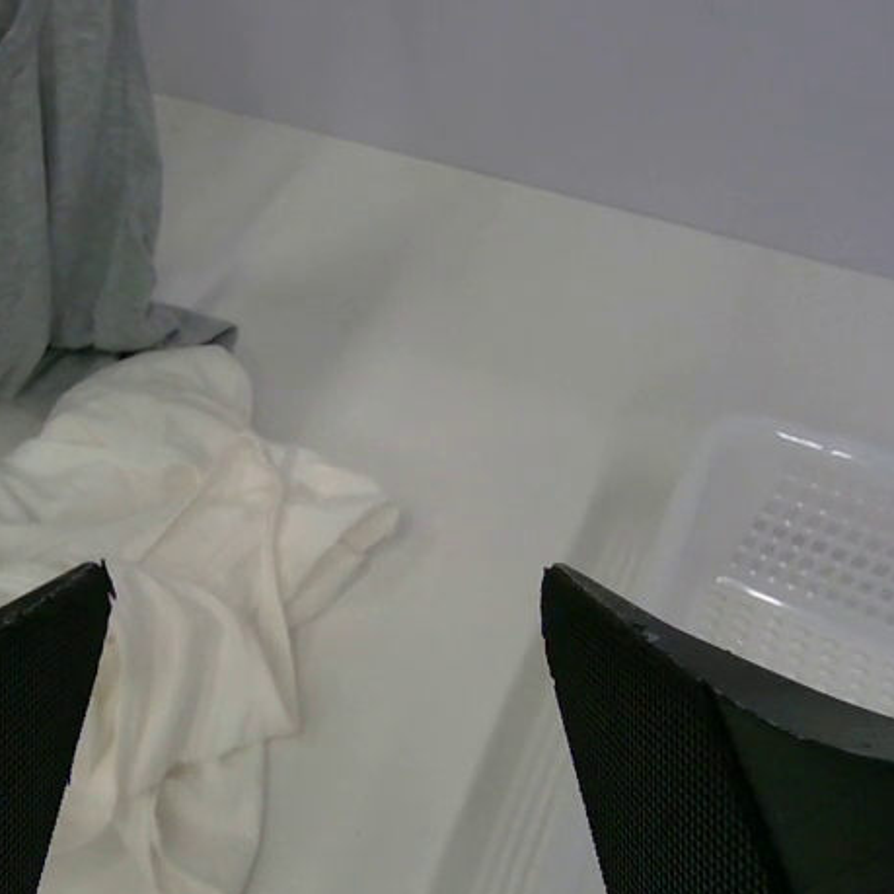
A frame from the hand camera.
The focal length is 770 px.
**Question:** I need the distance between the fingertips and the white fabric located at 226,534. Use a full sentence.
**Answer:** The white fabric located at 226,534 sits 11.6 inches from the gripper's fingertips.

**Question:** Along the gripper's pointing direction, how far is the fingertip plane from the white basket located at 807,554? Use a full sentence.
**Answer:** The white basket located at 807,554 lies ahead of the gripper tips, along the gripper axis, by 6.0 inches.

**Question:** Could you work out how far sideways the hand has to go to line up with the white basket located at 807,554? Use a full sentence.
**Answer:** In the left-right direction, the white basket located at 807,554 is displaced from the claw by 10.3 inches right.

